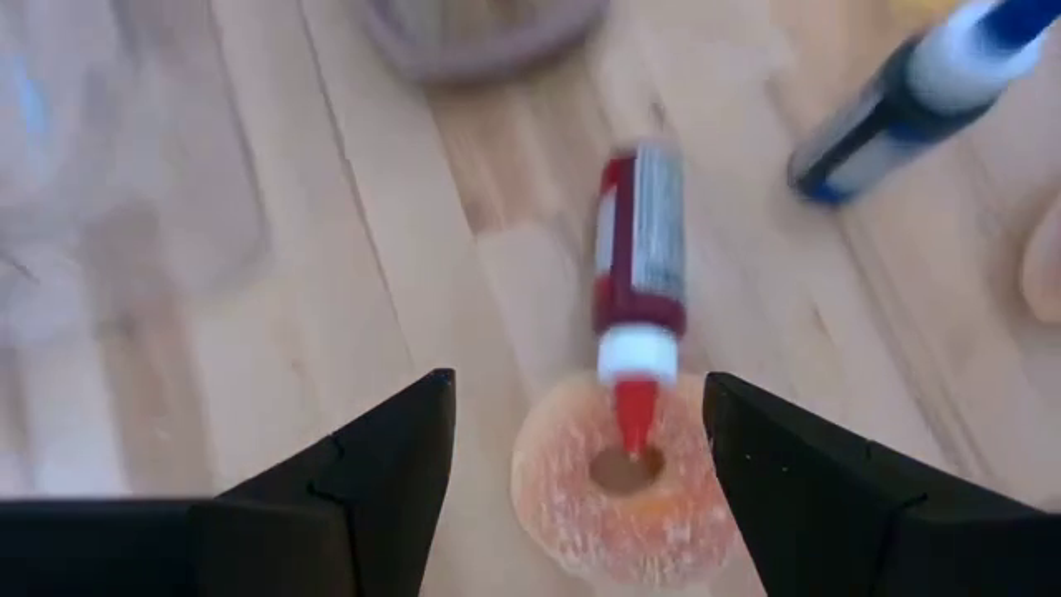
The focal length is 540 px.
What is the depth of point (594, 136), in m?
0.26
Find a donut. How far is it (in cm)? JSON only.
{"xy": [629, 475], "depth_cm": 19.8}
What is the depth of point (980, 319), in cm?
23.6
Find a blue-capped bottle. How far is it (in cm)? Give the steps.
Location: (904, 100)
Edge pixels: (897, 50), (951, 135)
Apparent size = sqrt((951 - 897)^2 + (135 - 50)^2) = 101 px
True size ≈ 3.3 cm
Distance = focal length * true size / apparent size = 540 * 3.3 / 101 = 17.6 cm
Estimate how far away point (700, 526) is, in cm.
19.0
